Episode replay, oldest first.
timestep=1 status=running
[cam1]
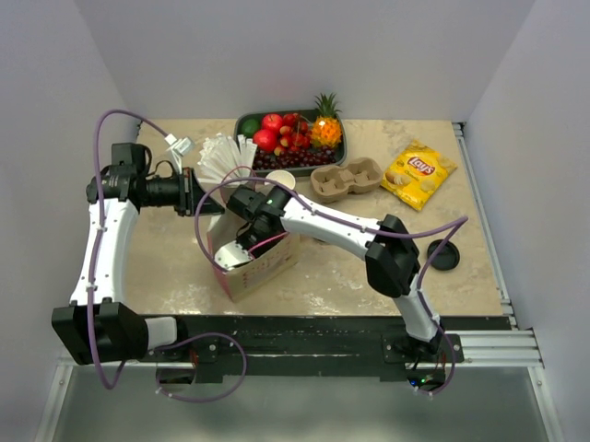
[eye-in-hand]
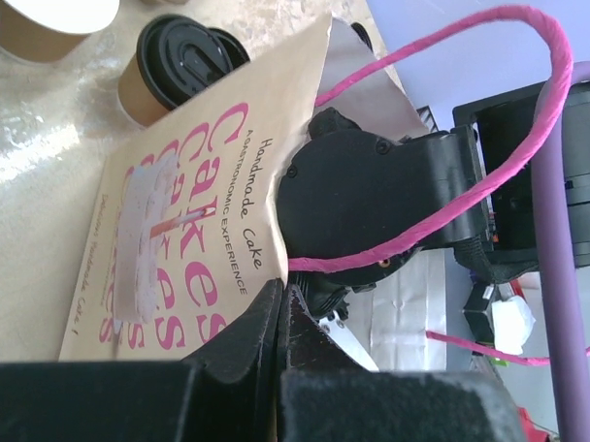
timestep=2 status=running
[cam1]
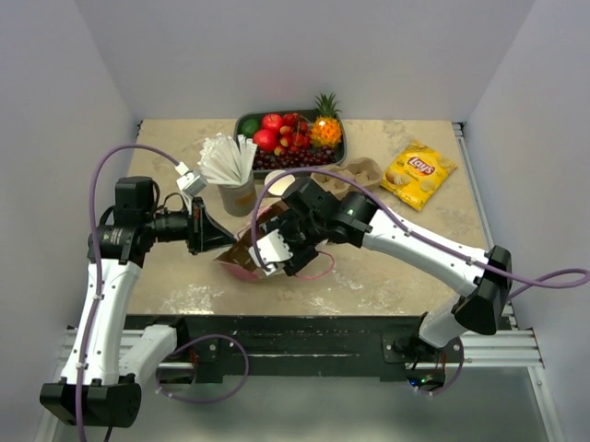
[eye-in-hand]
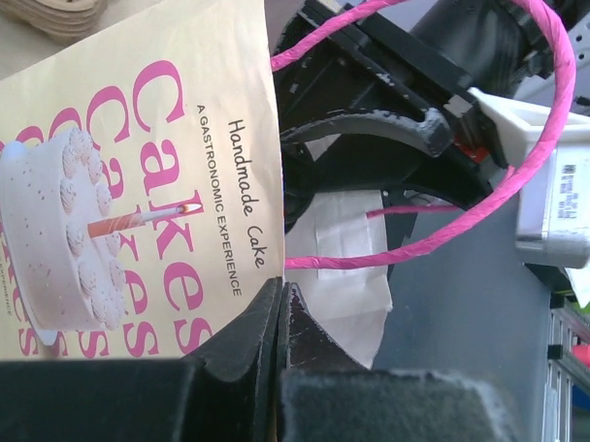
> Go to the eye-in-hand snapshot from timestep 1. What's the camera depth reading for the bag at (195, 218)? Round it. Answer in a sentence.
It's roughly 17 cm from the lens.
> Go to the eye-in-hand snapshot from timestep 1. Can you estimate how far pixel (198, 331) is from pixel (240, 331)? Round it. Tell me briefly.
Close to 7 cm.
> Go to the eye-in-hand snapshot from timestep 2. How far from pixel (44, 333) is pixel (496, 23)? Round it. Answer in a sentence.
I get 29 cm.
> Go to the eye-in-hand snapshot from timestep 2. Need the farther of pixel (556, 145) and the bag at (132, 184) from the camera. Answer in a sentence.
The bag at (132, 184) is farther.
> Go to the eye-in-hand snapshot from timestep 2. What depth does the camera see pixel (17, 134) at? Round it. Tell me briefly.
Roughly 20 cm from the viewpoint.
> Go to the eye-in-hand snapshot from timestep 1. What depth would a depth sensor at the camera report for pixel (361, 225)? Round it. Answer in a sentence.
Its depth is about 13 cm.
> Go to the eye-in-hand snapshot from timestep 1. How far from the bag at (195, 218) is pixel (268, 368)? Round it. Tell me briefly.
Straight line: 11 cm.
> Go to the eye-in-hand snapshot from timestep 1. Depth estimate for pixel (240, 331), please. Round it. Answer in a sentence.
It's 9 cm away.
